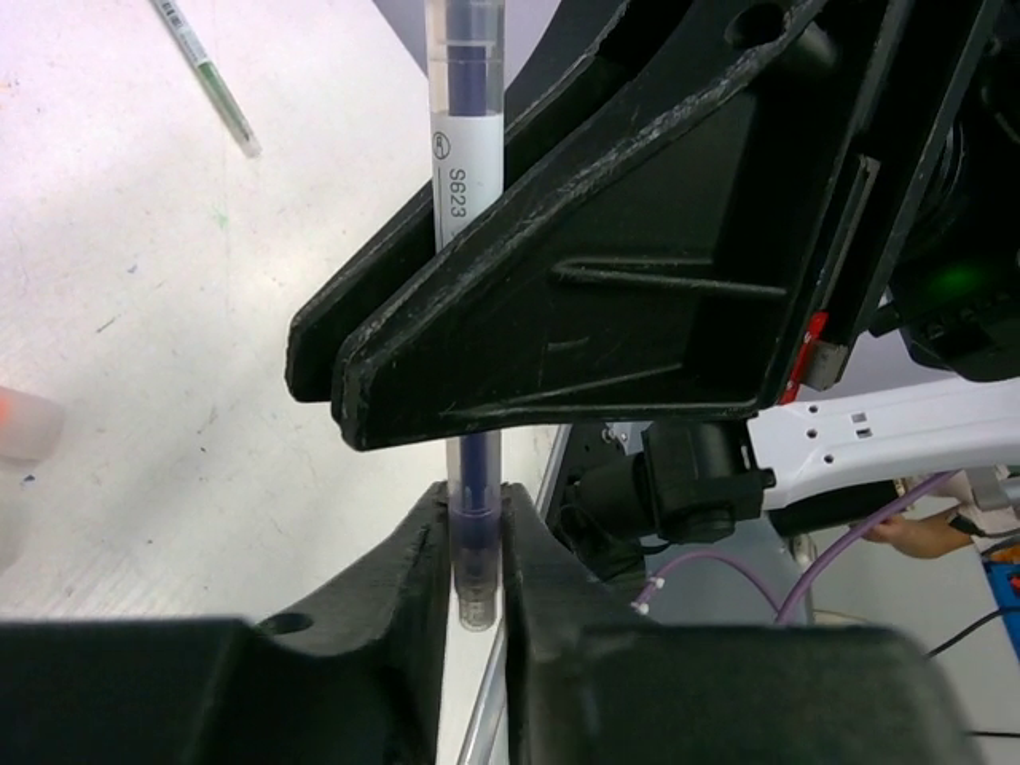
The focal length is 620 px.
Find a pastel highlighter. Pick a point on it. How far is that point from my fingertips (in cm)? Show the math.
Where the fingertips would meet: pixel (485, 490), depth ≈ 14.8 cm
Pastel highlighter: pixel (29, 418), depth ≈ 22.4 cm
Ahead = object depth - fingertip depth = 22.4 - 14.8 = 7.6 cm
Right of the fingertips ≈ -17.1 cm
Down from the fingertips ≈ -1.3 cm
Straight-line distance = √(ahead² + right² + down²) = √(7.6² + (-17.1)² + (-1.3)²) = 18.8 cm
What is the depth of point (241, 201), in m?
0.343
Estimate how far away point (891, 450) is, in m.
0.377
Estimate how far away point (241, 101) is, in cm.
36.9
